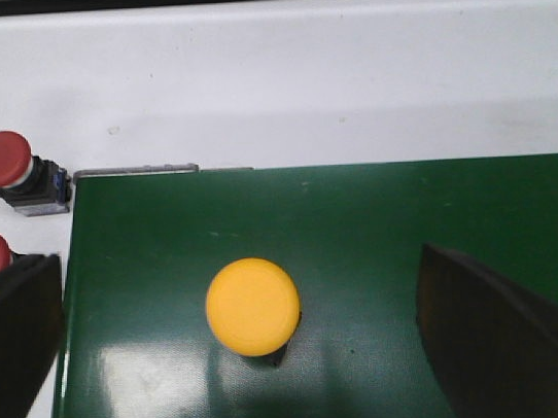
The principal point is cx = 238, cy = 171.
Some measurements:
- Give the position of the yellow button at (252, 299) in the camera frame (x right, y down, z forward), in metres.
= (0.006, 0.056, 0.220)
